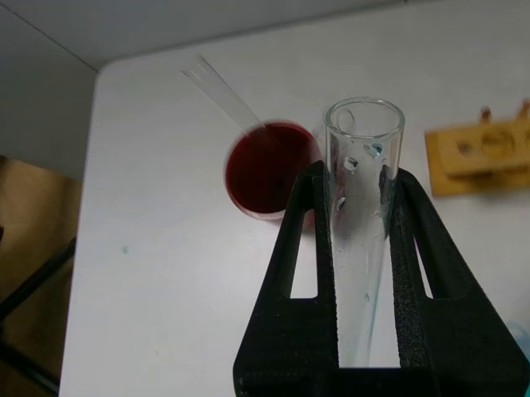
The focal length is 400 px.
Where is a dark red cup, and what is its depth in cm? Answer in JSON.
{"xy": [272, 154], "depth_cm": 34.8}
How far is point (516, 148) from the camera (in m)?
0.280
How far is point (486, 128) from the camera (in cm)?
28.8
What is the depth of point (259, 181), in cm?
36.0
